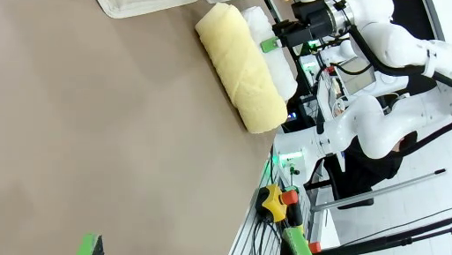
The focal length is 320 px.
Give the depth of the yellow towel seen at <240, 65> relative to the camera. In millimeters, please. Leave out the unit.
489

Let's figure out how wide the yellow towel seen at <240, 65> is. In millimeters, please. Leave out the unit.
79

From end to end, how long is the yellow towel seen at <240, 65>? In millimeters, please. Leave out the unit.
217

